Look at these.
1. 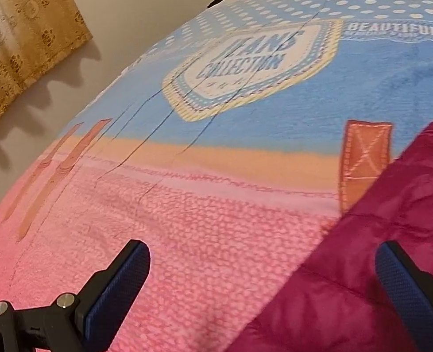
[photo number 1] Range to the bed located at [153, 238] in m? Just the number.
0.251
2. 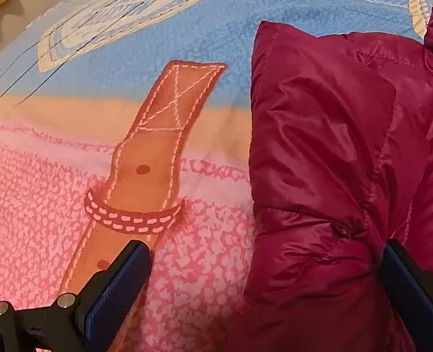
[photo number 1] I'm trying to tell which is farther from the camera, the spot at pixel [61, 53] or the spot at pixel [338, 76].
spot at pixel [61, 53]
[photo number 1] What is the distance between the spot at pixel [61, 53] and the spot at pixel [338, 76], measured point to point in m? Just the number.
1.383
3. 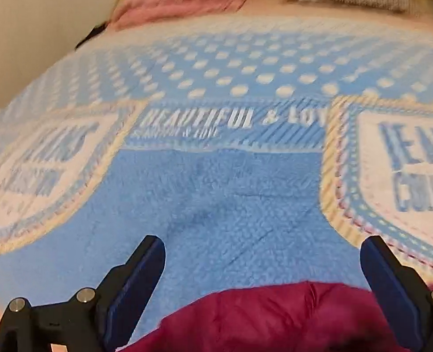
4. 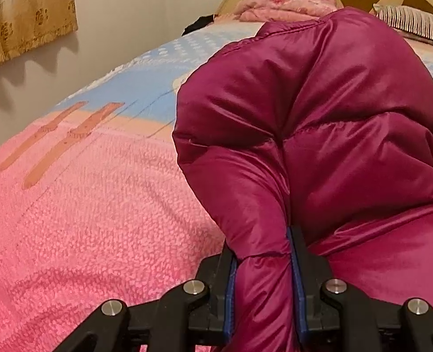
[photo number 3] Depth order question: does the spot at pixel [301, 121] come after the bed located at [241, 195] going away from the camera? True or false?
true
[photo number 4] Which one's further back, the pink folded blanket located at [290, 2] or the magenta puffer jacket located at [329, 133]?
pink folded blanket
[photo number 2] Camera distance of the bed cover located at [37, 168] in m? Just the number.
0.171
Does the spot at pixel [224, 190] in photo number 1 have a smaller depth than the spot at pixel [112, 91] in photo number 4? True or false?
true
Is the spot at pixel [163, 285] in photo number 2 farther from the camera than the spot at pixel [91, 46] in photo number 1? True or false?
false
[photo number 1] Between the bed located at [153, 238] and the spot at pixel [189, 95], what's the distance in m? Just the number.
0.259
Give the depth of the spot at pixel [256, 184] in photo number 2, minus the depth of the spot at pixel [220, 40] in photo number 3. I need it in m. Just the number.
-0.567
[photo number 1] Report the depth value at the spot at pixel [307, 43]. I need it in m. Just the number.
0.401
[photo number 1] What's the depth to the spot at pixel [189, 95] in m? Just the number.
0.428
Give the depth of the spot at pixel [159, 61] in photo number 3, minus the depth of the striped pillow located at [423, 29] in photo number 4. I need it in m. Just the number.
-0.381
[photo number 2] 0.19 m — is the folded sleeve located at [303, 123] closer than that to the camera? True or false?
true
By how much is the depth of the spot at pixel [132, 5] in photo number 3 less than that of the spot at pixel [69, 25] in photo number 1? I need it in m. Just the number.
0.162
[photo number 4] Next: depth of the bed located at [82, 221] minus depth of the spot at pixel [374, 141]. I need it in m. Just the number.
0.202
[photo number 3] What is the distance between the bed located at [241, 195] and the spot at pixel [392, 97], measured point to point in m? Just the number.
0.317
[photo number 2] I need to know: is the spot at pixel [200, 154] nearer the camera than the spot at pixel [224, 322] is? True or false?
false
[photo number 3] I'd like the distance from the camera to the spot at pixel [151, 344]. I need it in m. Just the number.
0.163
